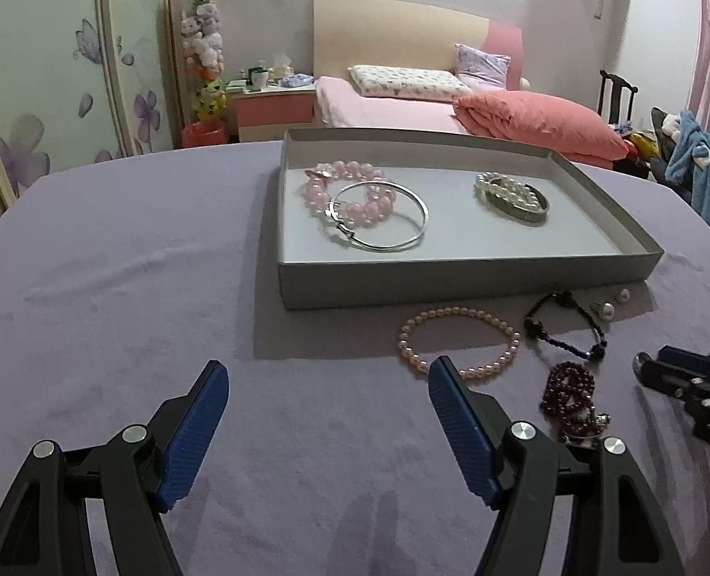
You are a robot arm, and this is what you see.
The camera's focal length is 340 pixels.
[request] Depth to point (283, 52), please. Give it in centimeters. Answer in JSON.
[reply] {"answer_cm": 173}
[request] What's the difference between how far point (371, 49) is and how far point (354, 257) is from the camera? Give it in centimeters. Answer in JSON.
[reply] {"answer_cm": 153}
[request] What's the distance to point (443, 17) from the camera position? Give it in centimeters. Answer in JSON.
[reply] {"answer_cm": 165}
[request] whats closer to the camera point (482, 129) or point (539, 280)
Answer in JSON.
[reply] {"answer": "point (539, 280)"}
[request] Point (267, 122) — depth? Give it in centimeters. Answer in JSON.
[reply] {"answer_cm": 173}
